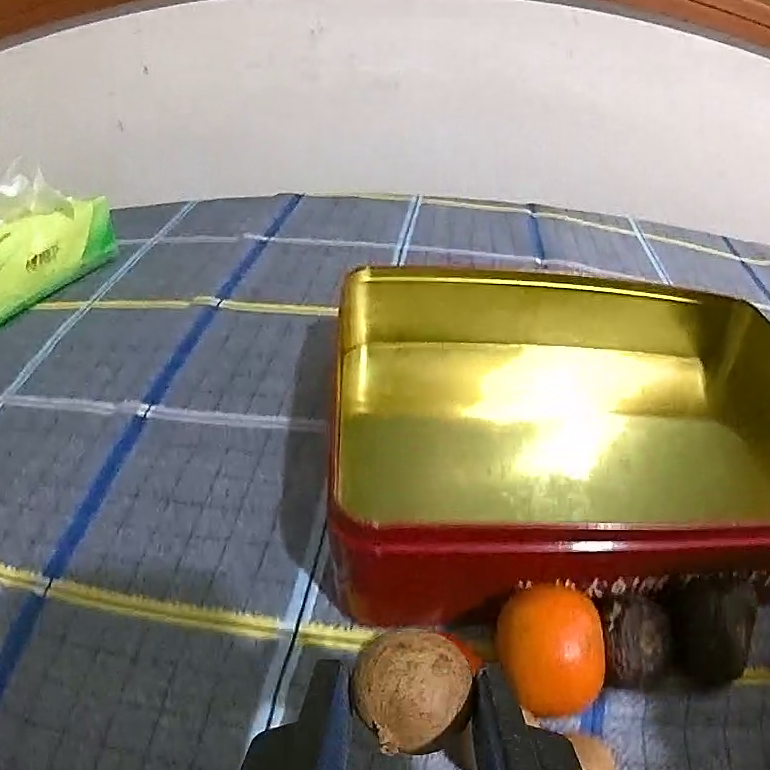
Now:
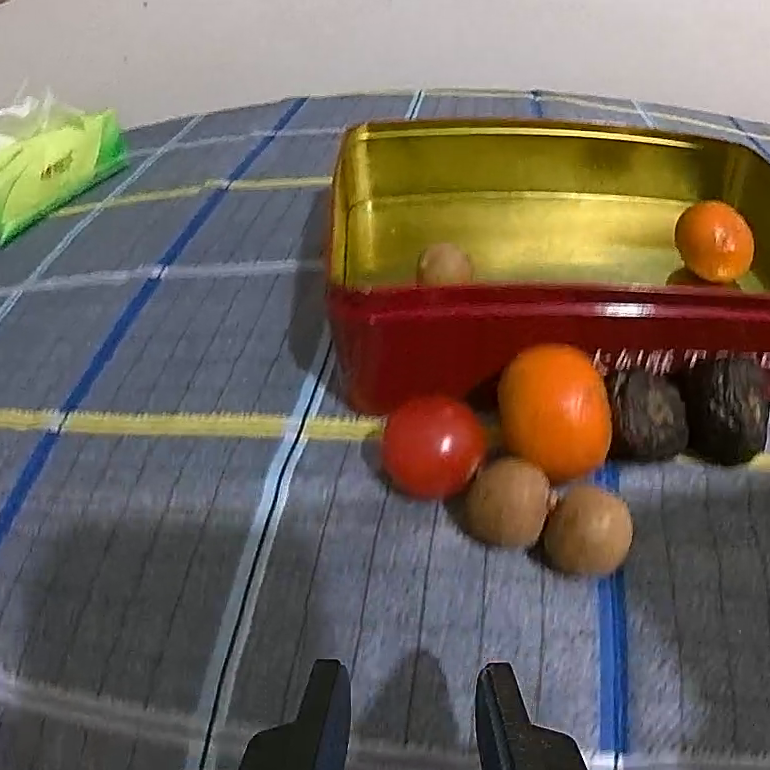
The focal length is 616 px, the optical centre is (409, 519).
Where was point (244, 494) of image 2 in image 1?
[240, 704]
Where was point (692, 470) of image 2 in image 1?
[674, 695]
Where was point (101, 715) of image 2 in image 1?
out of view
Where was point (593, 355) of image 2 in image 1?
[590, 584]
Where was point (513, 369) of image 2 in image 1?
[512, 613]
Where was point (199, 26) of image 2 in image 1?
[199, 100]
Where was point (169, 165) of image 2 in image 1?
[158, 263]
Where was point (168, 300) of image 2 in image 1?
[155, 447]
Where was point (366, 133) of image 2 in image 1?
[368, 276]
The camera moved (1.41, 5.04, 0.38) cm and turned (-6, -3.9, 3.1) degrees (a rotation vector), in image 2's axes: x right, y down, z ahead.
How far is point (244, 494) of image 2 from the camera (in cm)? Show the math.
In image 1: (240, 704)
Lens distortion: too large to triangulate
Depth by eye ≈ 19.4 cm
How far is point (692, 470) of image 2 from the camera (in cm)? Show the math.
In image 1: (674, 695)
Lens distortion: too large to triangulate
Depth by eye ≈ 19.1 cm
